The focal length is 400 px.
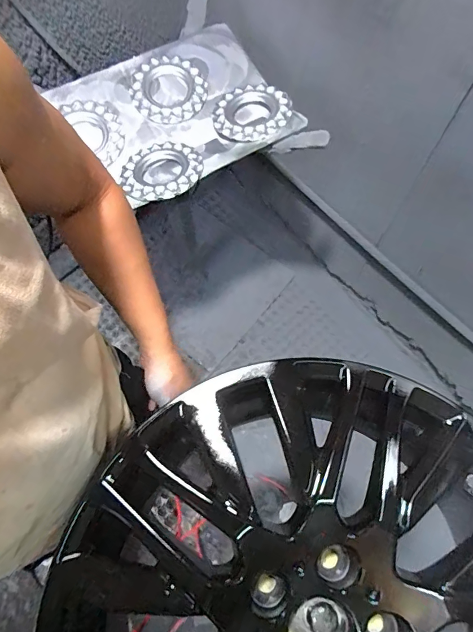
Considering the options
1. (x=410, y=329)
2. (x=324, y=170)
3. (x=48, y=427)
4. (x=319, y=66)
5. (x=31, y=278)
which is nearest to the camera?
(x=31, y=278)

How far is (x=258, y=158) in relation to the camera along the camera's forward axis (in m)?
1.47

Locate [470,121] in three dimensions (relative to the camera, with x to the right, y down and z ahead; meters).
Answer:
(0.466, -0.388, 0.789)

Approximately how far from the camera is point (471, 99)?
2.480 feet

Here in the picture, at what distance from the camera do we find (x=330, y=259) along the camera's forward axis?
148.1 cm

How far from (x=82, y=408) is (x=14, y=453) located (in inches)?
3.26

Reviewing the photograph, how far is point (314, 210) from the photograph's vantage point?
53.44 inches

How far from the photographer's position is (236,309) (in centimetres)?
152.6

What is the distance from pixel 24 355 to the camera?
0.944ft

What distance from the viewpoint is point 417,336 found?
4.389 ft

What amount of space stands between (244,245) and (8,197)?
1387mm

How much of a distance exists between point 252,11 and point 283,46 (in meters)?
0.13

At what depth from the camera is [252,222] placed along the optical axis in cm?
161.2

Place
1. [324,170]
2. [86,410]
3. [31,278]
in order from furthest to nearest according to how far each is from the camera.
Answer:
[324,170] > [86,410] > [31,278]

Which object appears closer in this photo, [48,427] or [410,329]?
[48,427]

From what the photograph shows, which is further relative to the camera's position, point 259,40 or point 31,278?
point 259,40

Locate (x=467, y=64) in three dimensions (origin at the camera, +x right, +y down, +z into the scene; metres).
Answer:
(0.417, -0.454, 0.715)

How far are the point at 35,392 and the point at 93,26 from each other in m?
1.10

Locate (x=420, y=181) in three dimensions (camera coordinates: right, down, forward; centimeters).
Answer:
(45.6, -33.2, 98.2)

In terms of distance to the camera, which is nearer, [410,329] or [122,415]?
[122,415]

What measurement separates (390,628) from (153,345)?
396 millimetres

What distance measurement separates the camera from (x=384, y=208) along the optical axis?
111.4cm

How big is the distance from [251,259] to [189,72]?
0.79 metres
